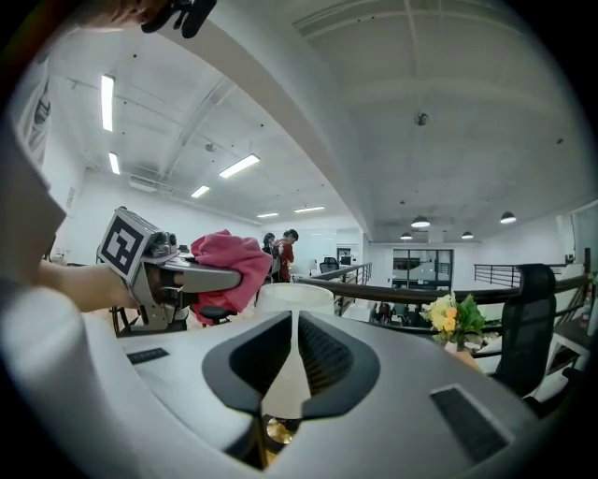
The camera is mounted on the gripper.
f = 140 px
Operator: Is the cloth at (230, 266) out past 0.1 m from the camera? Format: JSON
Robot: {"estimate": true}
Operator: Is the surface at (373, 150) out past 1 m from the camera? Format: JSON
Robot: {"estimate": true}
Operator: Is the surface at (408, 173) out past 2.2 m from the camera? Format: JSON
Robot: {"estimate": true}
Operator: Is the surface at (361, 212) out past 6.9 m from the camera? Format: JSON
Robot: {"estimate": false}
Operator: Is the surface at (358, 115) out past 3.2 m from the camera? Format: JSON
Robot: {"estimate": false}
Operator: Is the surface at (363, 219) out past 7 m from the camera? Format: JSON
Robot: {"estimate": false}
